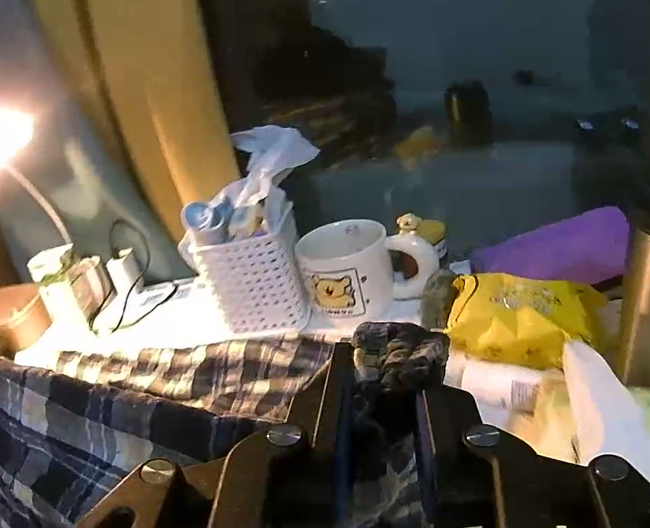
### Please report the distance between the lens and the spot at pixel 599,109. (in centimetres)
about 49.6 cm

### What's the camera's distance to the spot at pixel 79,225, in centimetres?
about 52.9 cm

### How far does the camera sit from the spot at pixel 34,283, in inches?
about 23.0 in

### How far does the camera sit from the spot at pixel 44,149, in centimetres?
about 43.7 cm

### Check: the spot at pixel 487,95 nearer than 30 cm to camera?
no

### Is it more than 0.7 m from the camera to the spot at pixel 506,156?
no

